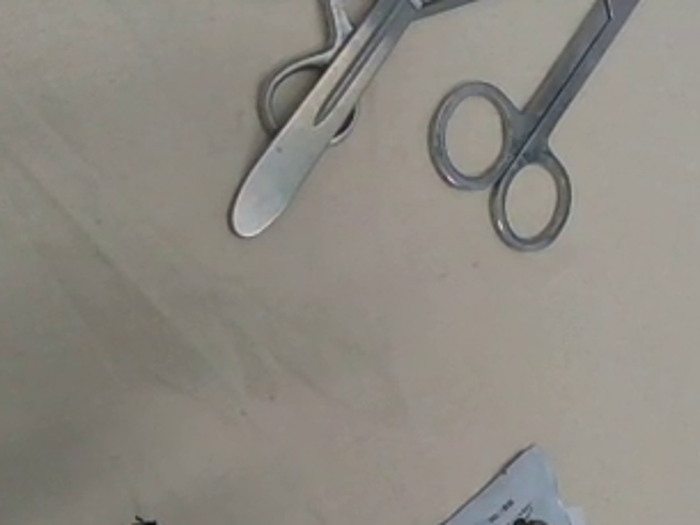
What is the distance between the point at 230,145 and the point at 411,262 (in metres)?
0.058

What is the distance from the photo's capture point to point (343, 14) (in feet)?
0.727

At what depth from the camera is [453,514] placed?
9.88 inches

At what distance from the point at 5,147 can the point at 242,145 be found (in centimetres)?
5.1

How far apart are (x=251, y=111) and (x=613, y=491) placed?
0.170m

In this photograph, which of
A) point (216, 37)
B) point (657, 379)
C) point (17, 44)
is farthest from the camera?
point (657, 379)

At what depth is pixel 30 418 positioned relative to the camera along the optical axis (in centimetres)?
19.2

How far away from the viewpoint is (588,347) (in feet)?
0.891

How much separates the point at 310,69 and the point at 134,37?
4.2 centimetres

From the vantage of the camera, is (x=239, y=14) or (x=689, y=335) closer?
(x=239, y=14)

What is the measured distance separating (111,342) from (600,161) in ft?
0.496

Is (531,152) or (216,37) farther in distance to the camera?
(531,152)

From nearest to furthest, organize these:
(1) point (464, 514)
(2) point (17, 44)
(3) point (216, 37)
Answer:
(2) point (17, 44)
(3) point (216, 37)
(1) point (464, 514)

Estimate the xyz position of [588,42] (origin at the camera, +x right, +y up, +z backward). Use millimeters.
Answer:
(68, 62, -261)

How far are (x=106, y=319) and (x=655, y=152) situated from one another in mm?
174

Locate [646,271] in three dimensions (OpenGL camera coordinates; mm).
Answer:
(94, -3, -281)

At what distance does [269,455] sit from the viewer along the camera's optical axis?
221mm

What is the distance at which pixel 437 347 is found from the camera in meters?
0.244

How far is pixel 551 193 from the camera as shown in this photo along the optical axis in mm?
259

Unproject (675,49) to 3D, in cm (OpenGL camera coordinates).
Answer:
(9.9, 6.4, -27.8)

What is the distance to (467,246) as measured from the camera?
24.6 cm

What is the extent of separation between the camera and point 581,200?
265 millimetres

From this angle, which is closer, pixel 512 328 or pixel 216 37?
pixel 216 37
